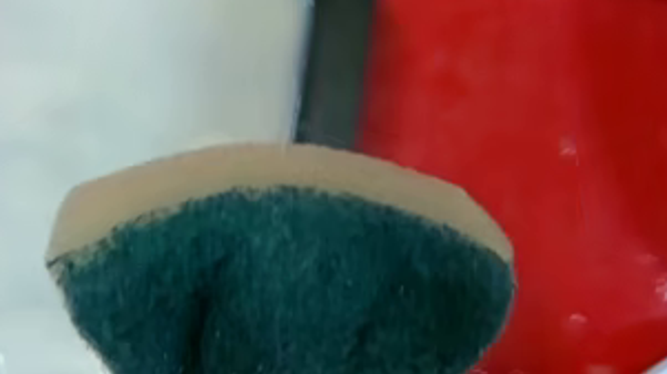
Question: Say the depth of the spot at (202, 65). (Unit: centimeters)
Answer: The depth is 21.3 centimeters.

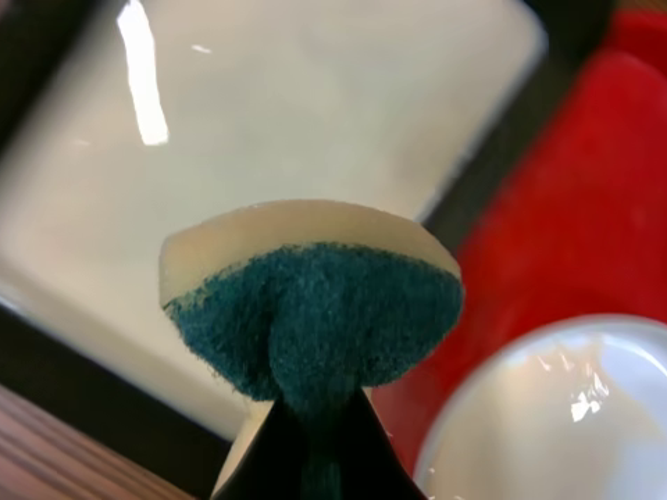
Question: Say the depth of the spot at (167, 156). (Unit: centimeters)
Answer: The depth is 20.2 centimeters.

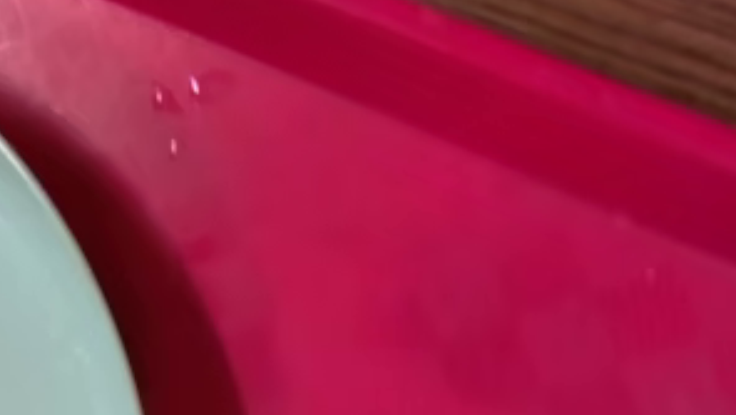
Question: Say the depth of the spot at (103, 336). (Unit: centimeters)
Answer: The depth is 13.3 centimeters.

